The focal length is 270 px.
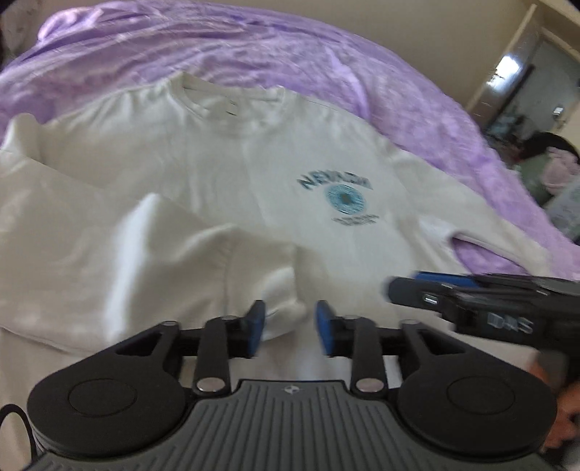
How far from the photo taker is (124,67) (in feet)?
0.970

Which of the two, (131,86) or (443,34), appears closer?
(131,86)

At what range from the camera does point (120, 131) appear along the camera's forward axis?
0.778 feet

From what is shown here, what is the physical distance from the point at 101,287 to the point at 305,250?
16.8 cm

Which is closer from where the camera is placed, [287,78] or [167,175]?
[167,175]

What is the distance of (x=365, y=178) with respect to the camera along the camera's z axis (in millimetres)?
336

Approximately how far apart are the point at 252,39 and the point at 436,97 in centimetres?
60.9

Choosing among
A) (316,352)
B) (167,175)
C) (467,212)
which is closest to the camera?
(316,352)

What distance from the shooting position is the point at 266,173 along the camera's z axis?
0.936 feet

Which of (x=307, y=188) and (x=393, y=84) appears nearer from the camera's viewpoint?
(x=307, y=188)

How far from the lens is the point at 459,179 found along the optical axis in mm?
448

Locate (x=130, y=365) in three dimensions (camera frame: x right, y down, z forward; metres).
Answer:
(-0.045, 0.035, 0.061)

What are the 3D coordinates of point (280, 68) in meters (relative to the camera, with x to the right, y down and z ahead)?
(-0.017, -0.338, 0.450)

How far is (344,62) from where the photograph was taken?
63.9 cm

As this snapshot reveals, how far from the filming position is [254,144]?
12.01 inches

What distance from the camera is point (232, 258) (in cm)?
18.0

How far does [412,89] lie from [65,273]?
85.4 centimetres

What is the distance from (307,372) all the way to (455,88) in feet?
9.633

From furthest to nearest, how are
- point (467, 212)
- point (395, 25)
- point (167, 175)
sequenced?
1. point (395, 25)
2. point (467, 212)
3. point (167, 175)

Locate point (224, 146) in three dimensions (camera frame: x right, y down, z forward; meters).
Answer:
(-0.073, -0.107, 0.284)

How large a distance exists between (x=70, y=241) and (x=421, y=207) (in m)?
0.402

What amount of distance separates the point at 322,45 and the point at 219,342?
35.91 inches

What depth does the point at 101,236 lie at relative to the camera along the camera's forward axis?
172 millimetres
